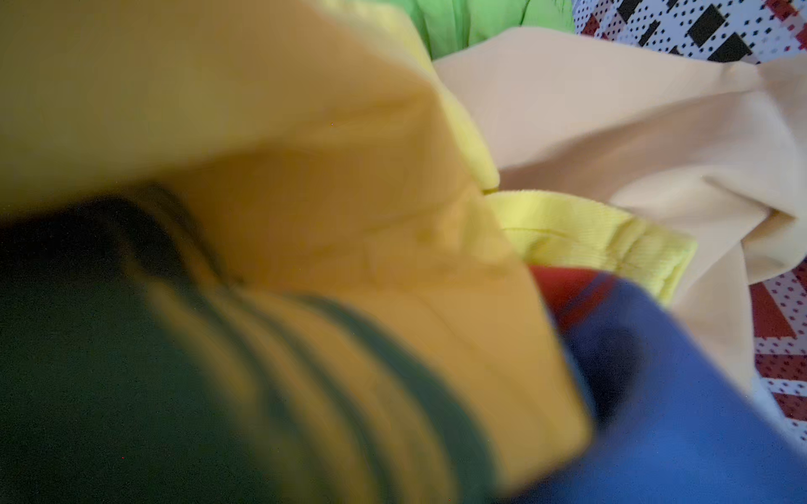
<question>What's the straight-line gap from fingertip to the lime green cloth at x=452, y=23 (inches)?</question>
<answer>approx. 7.4 in</answer>
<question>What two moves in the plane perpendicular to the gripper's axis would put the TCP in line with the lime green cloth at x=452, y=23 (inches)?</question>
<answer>1.1 in to the right and 4.8 in up</answer>
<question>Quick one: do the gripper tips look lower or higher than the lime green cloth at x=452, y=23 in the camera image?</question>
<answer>lower</answer>
